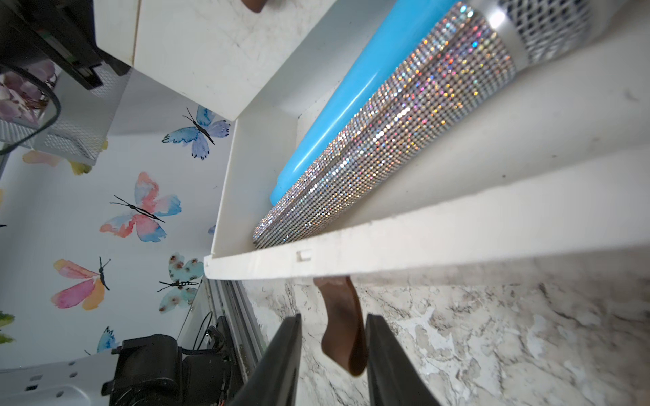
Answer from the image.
the rhinestone microphone vertical misalignment, end effector frame: 10.0 cm up
